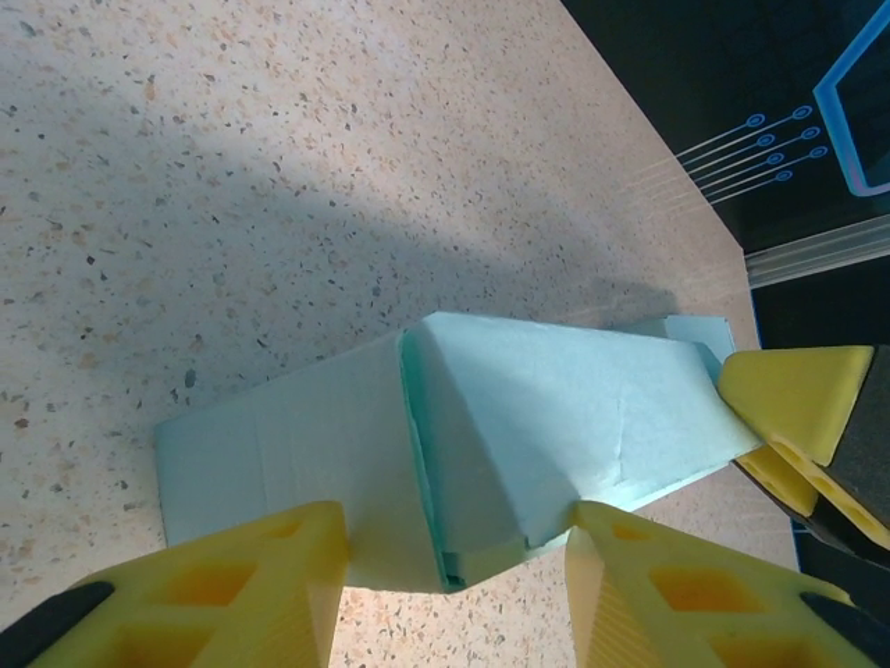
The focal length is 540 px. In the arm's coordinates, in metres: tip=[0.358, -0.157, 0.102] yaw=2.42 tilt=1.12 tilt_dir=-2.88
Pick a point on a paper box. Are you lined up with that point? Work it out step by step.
Paper box: pixel (530, 418)
Spot straight below the gripper: (452, 532)
Offset right in the image ≈ 0.007 m
Offset up in the image ≈ 0.019 m
Image right, in the arm's axes = (cos(yaw), sin(yaw)) = (cos(2.42), sin(2.42)) = (-0.751, 0.661)
Image up, in the arm's axes = (-sin(yaw), cos(yaw)) = (-0.661, -0.751)
Move = offset right · image right + offset up · image up = 0.007 · (-0.751, 0.661) + 0.019 · (-0.661, -0.751) = (-0.018, -0.010) m
New position = tip + move = (0.358, -0.157) + (-0.018, -0.010) = (0.340, -0.167) m
Length of the move = √((-0.018)² + (-0.010)²) = 0.021 m
Lined up (within 0.02 m)? 0.021 ≥ 0.02, so no
